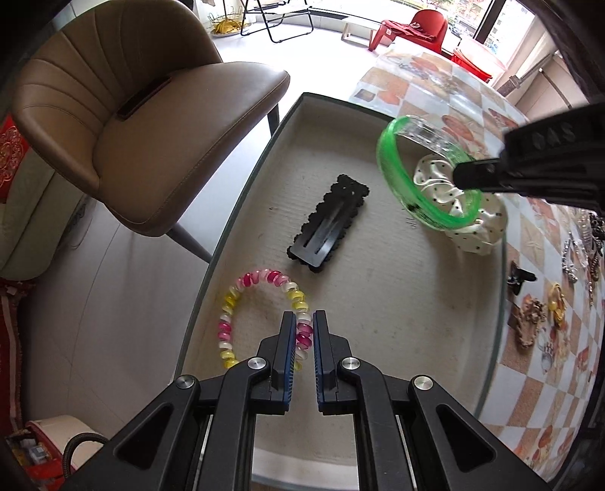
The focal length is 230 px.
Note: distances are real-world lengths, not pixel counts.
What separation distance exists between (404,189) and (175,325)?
0.810 m

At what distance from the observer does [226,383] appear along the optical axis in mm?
65

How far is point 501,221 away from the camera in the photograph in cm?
13.5

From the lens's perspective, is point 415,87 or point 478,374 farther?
point 415,87

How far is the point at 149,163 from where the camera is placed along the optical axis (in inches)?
12.85

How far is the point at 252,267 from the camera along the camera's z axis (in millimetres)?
160

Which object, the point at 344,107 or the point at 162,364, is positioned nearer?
the point at 344,107

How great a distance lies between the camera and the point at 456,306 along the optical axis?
0.530ft

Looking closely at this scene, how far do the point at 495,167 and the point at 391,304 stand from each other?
4.60 inches

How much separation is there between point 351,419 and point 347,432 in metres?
0.012

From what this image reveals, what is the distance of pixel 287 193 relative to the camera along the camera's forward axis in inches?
6.99

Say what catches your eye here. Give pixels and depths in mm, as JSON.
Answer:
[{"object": "tray", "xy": [242, 211], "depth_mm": 144}]

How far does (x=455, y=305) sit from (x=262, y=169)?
185 millimetres

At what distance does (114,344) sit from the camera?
0.640m

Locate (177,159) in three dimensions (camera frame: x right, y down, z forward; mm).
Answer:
(-218, -169, 331)

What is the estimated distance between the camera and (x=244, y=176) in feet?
2.736

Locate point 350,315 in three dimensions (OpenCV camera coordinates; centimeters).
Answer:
(3.1, 3.9, 15.5)
